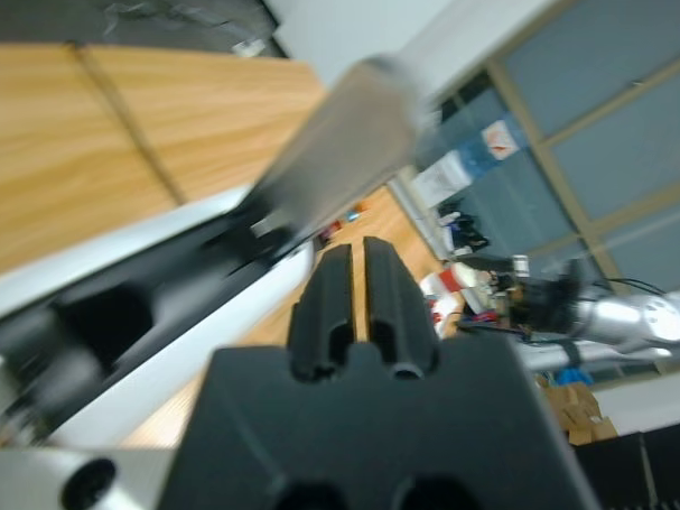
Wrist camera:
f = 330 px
Is pixel (621, 30) more than 1.2 m from where the picture was taken? (yes/no)

yes

1.7 m: is pixel (604, 229) farther than that from the camera? (yes/no)

yes

What's the distance between pixel (667, 73) and pixel (2, 207) (metres)? Roughly is fine.

2.8 m

Who's closer to the camera, pixel (667, 73) or pixel (2, 207)?

pixel (2, 207)

So how far away from us is pixel (587, 83) in this picture (metres)? Roughly is fine.

2.0 m

